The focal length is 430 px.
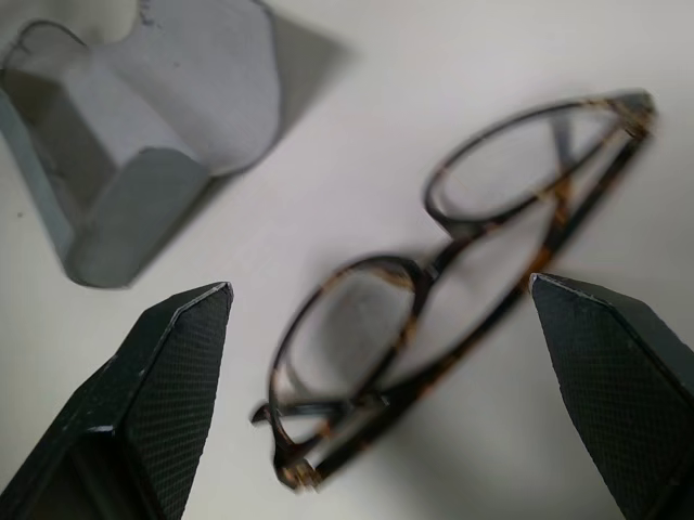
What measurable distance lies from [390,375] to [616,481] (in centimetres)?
5.9

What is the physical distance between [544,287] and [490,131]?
63 mm

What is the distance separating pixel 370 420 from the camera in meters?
0.116

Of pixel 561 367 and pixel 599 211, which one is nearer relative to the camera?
pixel 561 367

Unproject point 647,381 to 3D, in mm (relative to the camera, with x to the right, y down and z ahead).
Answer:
(45, 19, 63)

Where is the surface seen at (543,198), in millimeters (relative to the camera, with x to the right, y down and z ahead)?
(57, -17, 121)

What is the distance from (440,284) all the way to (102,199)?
112 mm

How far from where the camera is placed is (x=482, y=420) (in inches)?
4.16

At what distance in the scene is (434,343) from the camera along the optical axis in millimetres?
119

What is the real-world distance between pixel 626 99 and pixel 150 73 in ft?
0.671

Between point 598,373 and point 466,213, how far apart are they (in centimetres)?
6.4

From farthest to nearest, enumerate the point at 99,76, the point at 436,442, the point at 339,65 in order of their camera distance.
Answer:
the point at 99,76, the point at 339,65, the point at 436,442

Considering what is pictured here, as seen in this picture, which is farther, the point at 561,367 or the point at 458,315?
the point at 458,315

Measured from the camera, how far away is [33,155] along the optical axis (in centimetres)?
16.7

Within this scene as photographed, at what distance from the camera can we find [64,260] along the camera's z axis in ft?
0.464

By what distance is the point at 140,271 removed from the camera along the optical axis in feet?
0.554

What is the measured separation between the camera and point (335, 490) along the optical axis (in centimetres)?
11.3

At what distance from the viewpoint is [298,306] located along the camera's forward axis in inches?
5.43

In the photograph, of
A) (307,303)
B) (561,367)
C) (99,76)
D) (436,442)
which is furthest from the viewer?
(99,76)

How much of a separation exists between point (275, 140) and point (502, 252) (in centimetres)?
9.7

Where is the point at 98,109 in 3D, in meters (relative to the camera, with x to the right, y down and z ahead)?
(-0.121, -0.073, 0.210)

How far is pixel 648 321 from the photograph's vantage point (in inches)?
2.69
